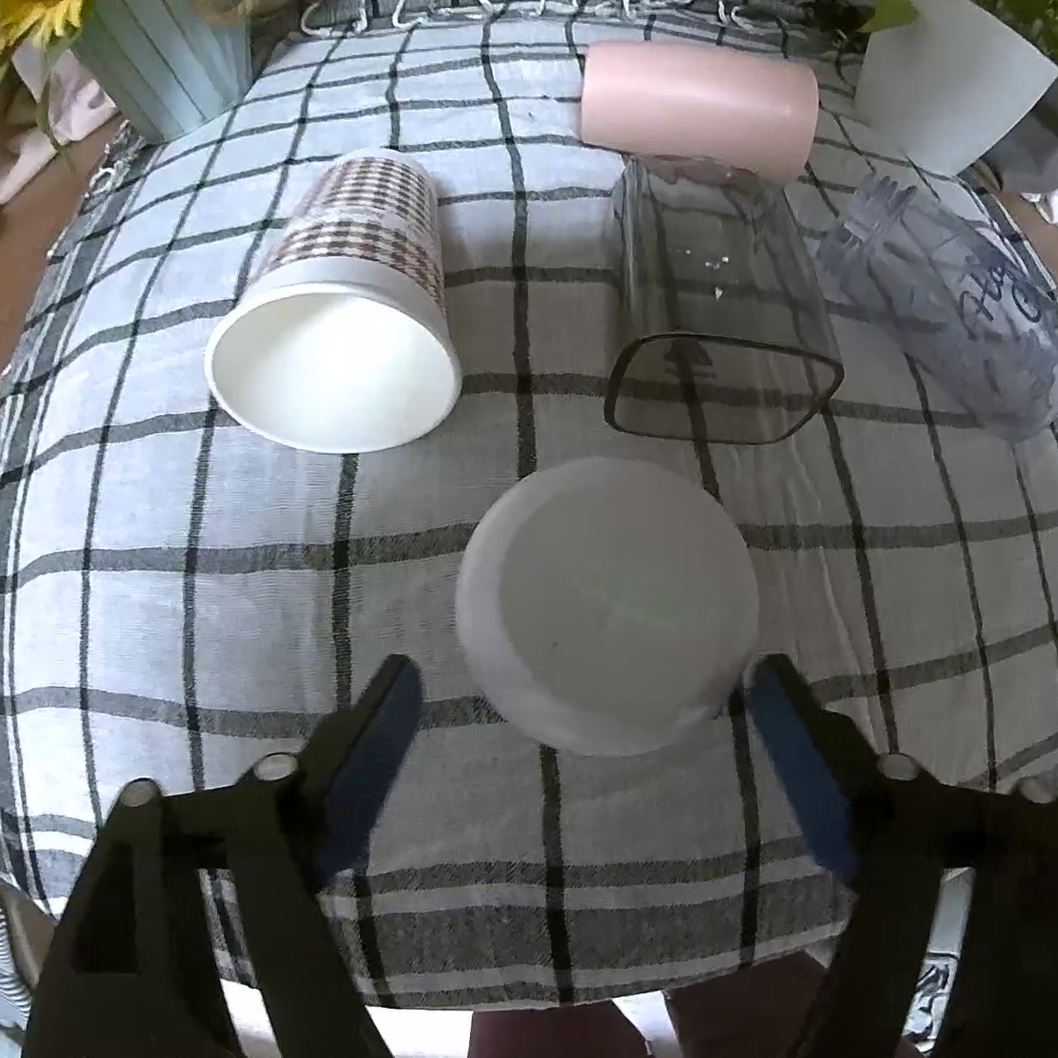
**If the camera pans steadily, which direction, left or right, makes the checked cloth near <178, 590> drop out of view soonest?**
right

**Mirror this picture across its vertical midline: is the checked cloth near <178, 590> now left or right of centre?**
right

